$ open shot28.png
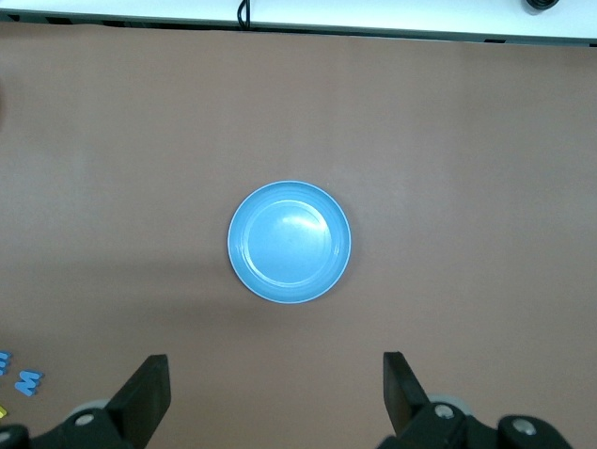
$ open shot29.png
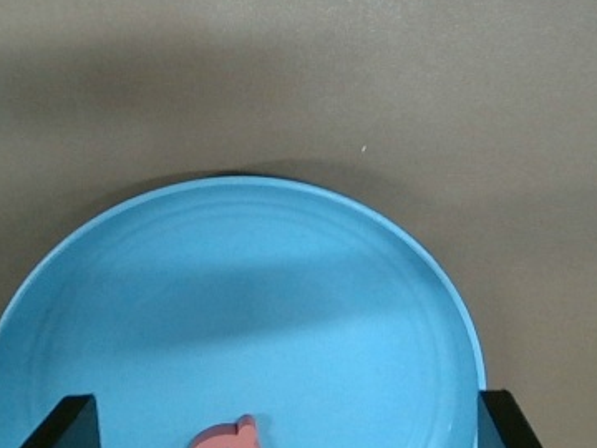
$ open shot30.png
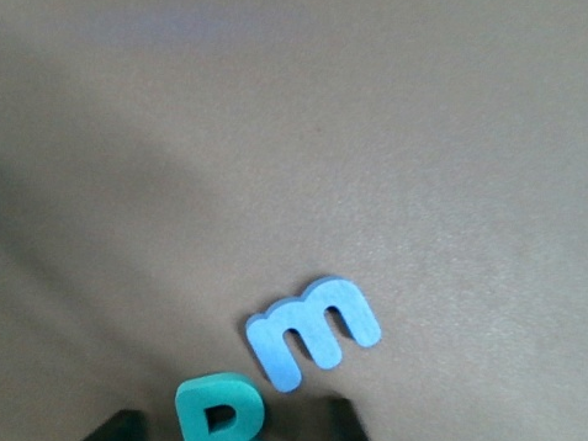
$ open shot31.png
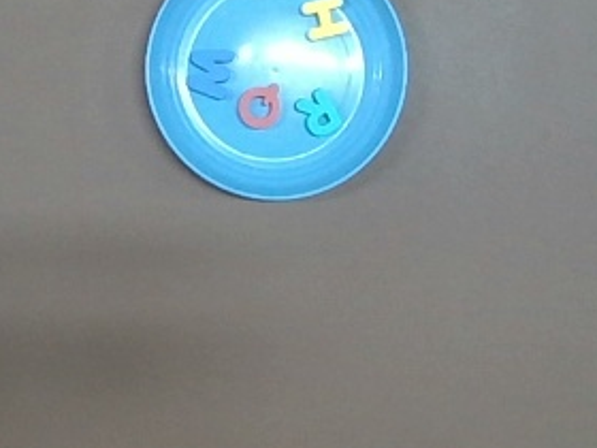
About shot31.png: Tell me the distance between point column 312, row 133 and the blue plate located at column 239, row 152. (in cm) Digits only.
5.8
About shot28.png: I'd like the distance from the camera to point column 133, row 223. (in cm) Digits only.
60.6
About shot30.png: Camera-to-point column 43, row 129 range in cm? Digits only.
14.0
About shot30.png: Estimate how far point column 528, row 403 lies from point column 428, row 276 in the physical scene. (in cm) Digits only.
5.6
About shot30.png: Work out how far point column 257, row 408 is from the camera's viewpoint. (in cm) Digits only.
14.1
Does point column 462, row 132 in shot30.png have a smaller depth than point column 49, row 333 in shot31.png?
Yes
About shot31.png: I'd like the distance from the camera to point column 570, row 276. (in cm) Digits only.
67.5
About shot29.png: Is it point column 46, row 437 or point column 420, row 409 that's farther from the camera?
point column 420, row 409
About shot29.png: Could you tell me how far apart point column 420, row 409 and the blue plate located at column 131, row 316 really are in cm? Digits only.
12.7
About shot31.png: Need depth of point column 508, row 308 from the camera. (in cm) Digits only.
67.5
